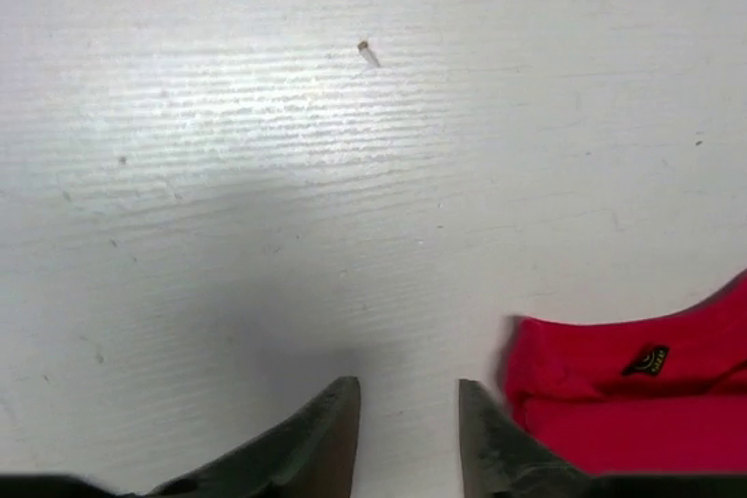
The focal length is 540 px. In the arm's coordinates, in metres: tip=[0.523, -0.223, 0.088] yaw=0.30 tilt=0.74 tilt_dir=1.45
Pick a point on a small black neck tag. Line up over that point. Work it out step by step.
Small black neck tag: pixel (650, 363)
Going straight down, the gripper lands at: (356, 339)
Error right in the image ≈ 0.133 m
Error up in the image ≈ -0.020 m
Image right, in the arm's axes = (cos(yaw), sin(yaw)) = (cos(0.30), sin(0.30)) = (0.955, 0.296)
Image up, in the arm's axes = (-sin(yaw), cos(yaw)) = (-0.296, 0.955)
Move = error right × image right + error up × image up = 0.133 × (0.955, 0.296) + (-0.020) × (-0.296, 0.955) = (0.133, 0.020) m
Target = tip + move = (0.523, -0.223) + (0.133, 0.020) = (0.656, -0.203) m
Length of the move = √(0.133² + 0.020²) = 0.134 m
Lined up before moving (within 0.02 m)? 0.134 ≥ 0.02, so no
